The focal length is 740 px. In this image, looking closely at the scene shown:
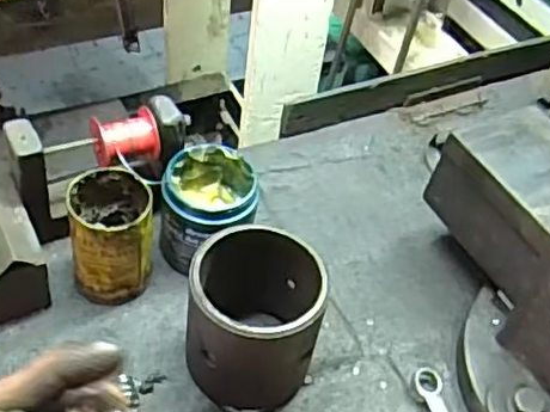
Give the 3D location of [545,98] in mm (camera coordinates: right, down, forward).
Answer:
(345, -139, 992)

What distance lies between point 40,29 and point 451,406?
229.6cm

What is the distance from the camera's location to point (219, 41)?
4.233 feet

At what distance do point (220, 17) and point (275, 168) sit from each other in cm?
48.9

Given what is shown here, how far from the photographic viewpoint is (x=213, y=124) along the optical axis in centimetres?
137.6

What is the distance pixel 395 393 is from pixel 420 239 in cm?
19.7

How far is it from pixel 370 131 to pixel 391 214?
0.130 metres

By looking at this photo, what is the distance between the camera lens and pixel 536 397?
641mm

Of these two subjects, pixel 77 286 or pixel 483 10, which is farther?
pixel 483 10

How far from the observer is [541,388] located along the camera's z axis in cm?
66.0

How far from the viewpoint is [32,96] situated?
1541 millimetres

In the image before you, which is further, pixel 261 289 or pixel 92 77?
pixel 92 77

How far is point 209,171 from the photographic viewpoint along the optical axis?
75.5 cm

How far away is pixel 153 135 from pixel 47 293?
18.1 cm

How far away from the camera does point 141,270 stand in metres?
0.684

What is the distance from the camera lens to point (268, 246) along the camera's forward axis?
665 mm

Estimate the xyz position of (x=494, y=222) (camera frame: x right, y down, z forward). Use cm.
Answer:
(19.6, 1.5, 69.3)

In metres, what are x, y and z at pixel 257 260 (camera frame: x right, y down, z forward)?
(-0.016, 0.049, 0.665)

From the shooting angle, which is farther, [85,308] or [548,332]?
[85,308]

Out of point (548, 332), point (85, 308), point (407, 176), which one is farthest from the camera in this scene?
point (407, 176)

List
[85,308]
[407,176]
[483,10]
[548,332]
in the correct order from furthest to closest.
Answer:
[483,10] → [407,176] → [85,308] → [548,332]

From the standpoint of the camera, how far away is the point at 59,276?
716 millimetres

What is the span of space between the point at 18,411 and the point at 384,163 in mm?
691
